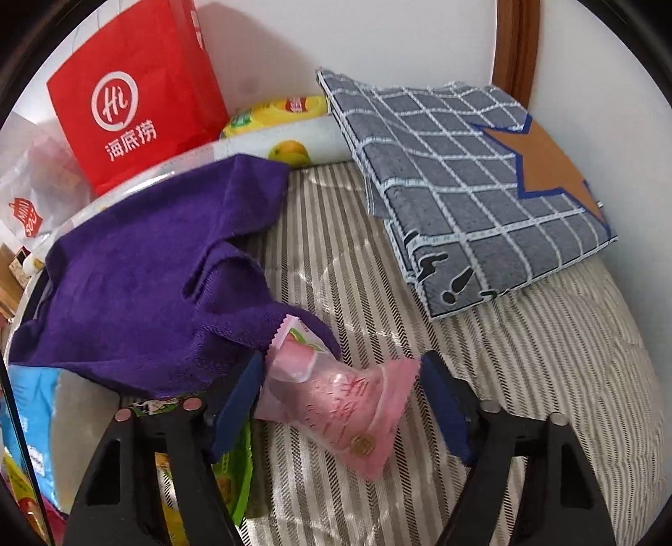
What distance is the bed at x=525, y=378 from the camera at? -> Its depth is about 11.1cm.
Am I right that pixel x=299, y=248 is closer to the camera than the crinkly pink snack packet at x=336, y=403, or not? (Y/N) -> N
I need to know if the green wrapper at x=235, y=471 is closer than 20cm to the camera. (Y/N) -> Y
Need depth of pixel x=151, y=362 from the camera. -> Roughly 9.3cm from the viewpoint.
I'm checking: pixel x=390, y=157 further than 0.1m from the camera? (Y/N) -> Y
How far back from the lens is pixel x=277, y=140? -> Maybe 22.5cm.
